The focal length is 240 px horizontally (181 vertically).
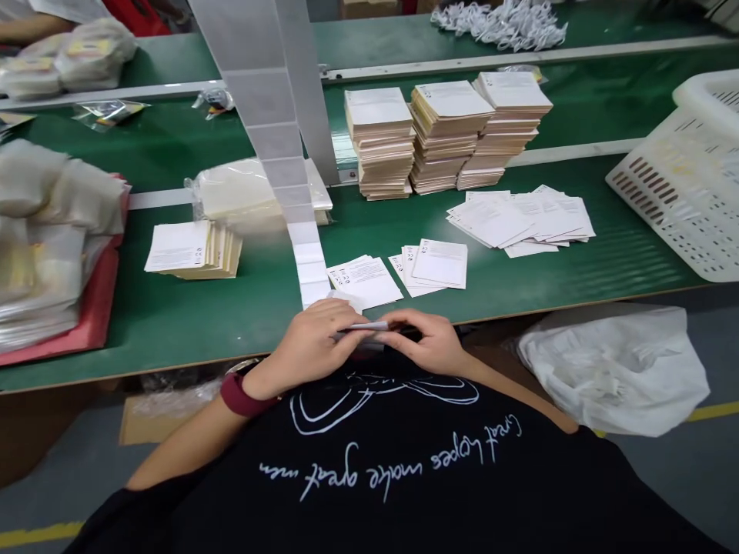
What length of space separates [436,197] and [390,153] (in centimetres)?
14.5

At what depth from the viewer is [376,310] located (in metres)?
0.34

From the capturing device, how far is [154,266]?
309mm

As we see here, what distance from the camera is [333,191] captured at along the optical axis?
43.5 cm

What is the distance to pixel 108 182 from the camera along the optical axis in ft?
1.22

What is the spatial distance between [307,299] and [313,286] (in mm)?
27

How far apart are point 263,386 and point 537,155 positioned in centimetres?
65.7

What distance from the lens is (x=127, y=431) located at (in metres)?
0.66

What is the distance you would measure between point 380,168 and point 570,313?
706 millimetres

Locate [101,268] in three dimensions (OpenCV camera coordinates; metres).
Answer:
(-0.392, -0.016, 0.351)

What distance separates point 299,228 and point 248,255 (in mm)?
125

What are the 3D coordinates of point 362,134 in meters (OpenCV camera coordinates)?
(-0.008, -0.228, 0.291)

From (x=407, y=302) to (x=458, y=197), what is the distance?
10.59 inches

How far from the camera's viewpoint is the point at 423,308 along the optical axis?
1.102 feet

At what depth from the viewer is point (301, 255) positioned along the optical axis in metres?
0.37

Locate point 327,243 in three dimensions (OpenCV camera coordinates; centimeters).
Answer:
(-6.7, -7.0, 38.1)

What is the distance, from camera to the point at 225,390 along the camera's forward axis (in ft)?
0.75

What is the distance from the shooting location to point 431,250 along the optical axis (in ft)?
1.23
